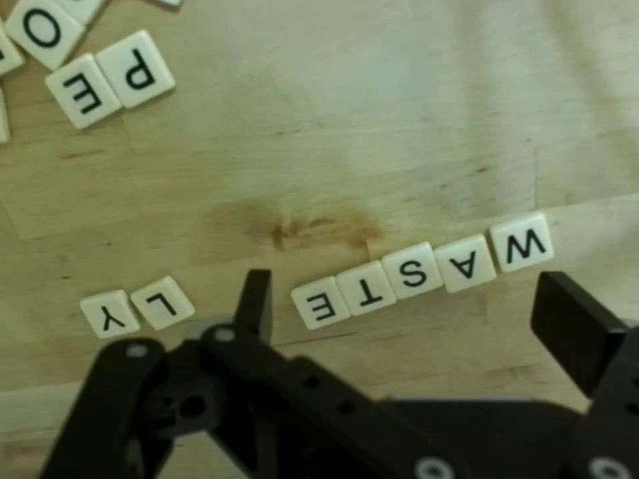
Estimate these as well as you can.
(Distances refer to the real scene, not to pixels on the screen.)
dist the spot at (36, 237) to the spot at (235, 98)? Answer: 96 mm.
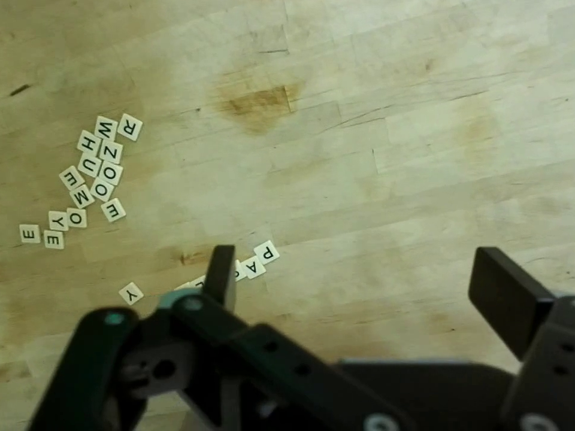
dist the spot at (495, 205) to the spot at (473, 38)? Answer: 138 mm.
